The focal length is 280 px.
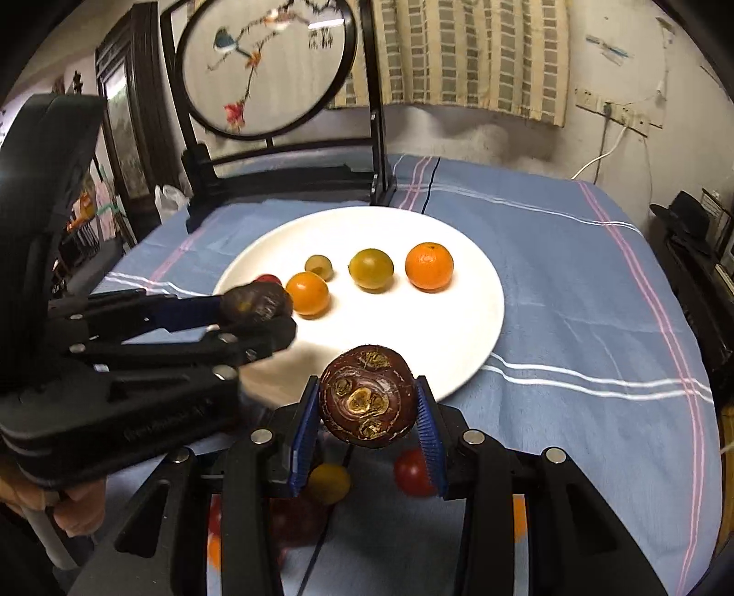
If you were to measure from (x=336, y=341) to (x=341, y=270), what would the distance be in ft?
0.295

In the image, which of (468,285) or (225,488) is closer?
(225,488)

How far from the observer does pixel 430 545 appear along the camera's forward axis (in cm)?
12.2

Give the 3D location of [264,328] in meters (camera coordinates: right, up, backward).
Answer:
(-0.048, -0.008, -0.125)

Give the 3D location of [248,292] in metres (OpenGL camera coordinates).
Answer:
(-0.065, 0.011, -0.144)

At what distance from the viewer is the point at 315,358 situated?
0.219 metres

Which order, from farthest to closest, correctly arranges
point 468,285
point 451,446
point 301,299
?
point 468,285, point 301,299, point 451,446

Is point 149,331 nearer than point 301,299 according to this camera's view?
Yes

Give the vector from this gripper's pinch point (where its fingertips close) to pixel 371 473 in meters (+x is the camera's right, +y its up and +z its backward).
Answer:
(0.001, -0.066, -0.030)

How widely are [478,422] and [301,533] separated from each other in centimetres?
13.3

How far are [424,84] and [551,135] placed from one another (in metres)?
0.477

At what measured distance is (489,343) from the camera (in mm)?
183

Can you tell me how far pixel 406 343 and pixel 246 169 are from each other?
2.039ft

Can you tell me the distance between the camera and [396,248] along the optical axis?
0.303 metres

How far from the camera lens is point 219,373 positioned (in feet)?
0.248

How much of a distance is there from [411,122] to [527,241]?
0.806 m

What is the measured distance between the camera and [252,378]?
18.9cm

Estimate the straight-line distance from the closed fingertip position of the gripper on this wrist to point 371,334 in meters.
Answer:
0.106

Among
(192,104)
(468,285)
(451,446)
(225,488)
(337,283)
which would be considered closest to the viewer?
(225,488)

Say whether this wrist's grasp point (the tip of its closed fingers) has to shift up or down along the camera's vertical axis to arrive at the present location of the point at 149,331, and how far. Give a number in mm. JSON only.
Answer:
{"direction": "up", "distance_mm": 26}

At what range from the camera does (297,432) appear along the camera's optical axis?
0.262 feet

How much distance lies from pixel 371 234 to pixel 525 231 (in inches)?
8.18

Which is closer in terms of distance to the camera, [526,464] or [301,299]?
[526,464]

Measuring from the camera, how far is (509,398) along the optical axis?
18.2 centimetres

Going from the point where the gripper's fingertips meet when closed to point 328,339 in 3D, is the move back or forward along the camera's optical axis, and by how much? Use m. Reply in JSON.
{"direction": "forward", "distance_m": 0.102}

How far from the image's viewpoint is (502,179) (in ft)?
1.471

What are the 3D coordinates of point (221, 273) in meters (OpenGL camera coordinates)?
(-0.185, 0.049, -0.320)
